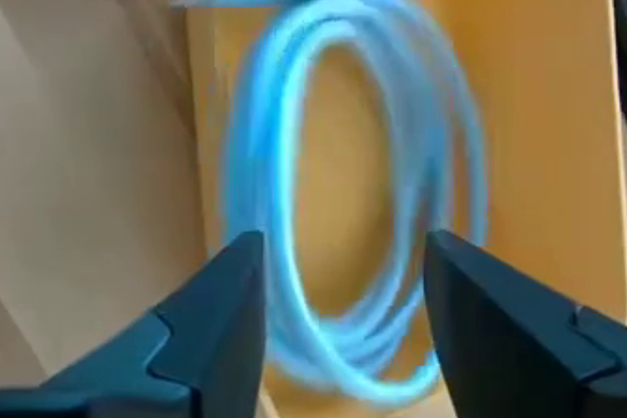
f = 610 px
Could you work out how far sideways the hand needs to shift to line up with the orange bin located at (527, 51)? In centimetres, please. Return JSON. Count right as positive.
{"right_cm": 7.8}
Determine the axial distance between the fingertips and the orange bin located at (527, 51). In centimetres, please. Return JSON.
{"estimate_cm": 14.3}
